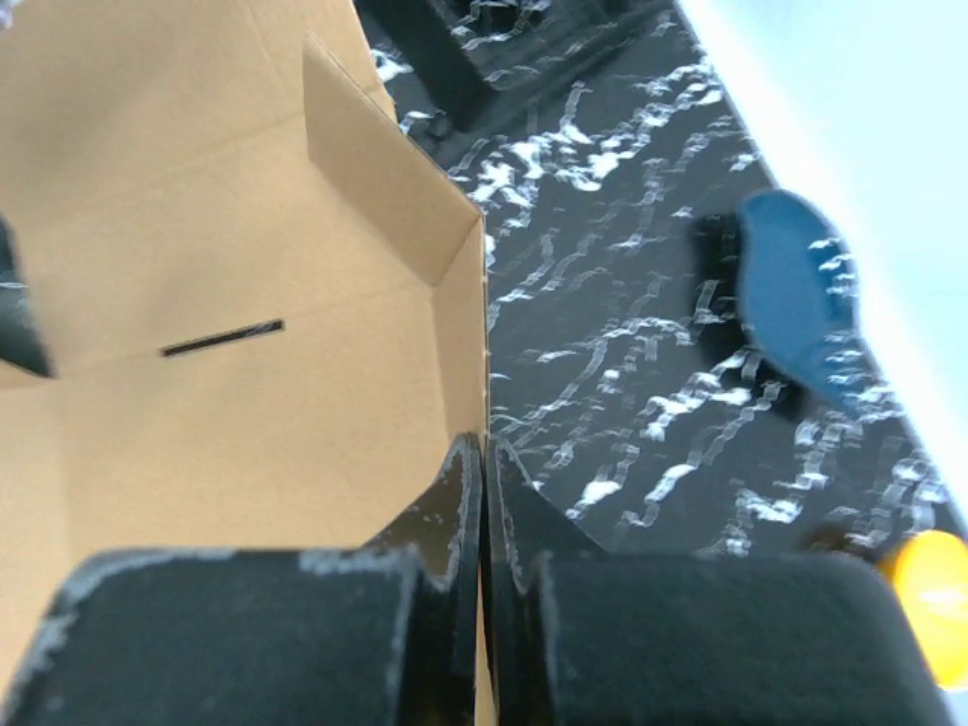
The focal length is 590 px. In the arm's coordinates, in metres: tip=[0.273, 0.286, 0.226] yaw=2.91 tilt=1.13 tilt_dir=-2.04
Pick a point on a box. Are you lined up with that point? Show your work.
Box: at (257, 298)
Where the gripper would land, going straight down: (415, 458)
Offset right in the picture ≈ -0.050 m
Offset up in the picture ≈ 0.059 m
Picture right, in the arm's axes = (cos(yaw), sin(yaw)) = (cos(2.91), sin(2.91)) = (-0.973, 0.230)
Picture up, in the arm's axes = (-sin(yaw), cos(yaw)) = (-0.230, -0.973)
Move = offset right × picture right + offset up × picture up = -0.050 × (-0.973, 0.230) + 0.059 × (-0.230, -0.973) = (0.035, -0.069) m
Target = tip + move = (0.273, 0.286) + (0.035, -0.069) = (0.308, 0.217) m
Length of the move = √(0.035² + (-0.069)²) = 0.077 m
Lined up (within 0.02 m)? 0.077 ≥ 0.02, so no
